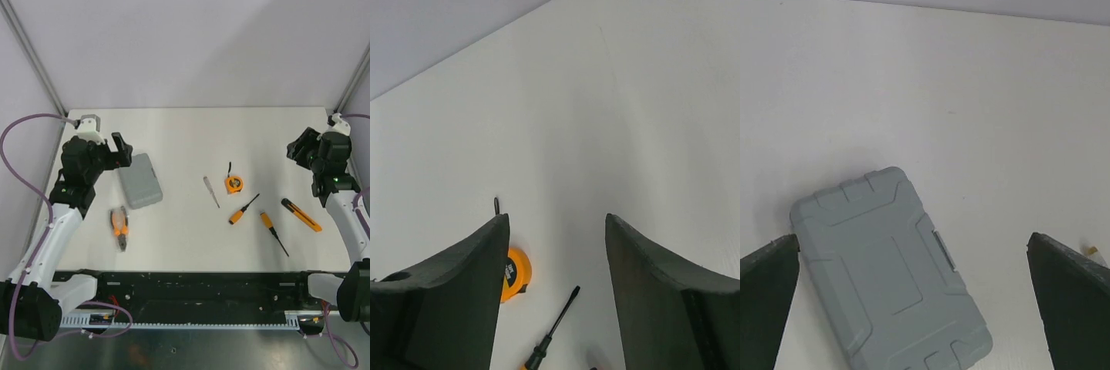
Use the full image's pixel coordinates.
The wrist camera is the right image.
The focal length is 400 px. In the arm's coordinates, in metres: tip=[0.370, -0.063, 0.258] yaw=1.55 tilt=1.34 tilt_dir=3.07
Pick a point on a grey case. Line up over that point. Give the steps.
Grey case: pixel (889, 286)
Going straight down, the gripper lands at: (862, 321)
Offset right in the image ≈ 0.021 m
Offset up in the image ≈ 0.029 m
Image right, in the arm's axes = (cos(yaw), sin(yaw)) = (cos(1.55), sin(1.55)) = (0.021, 1.000)
Image up, in the arm's axes = (-sin(yaw), cos(yaw)) = (-1.000, 0.021)
Move = offset right × image right + offset up × image up = 0.021 × (0.021, 1.000) + 0.029 × (-1.000, 0.021) = (-0.029, 0.022) m
Goal = tip + move = (0.370, -0.063) + (-0.029, 0.022) = (0.341, -0.041) m
Distance to move = √((-0.029)² + 0.022²) = 0.036 m
Already lined up (within 0.02 m)? 0.036 ≥ 0.02, so no
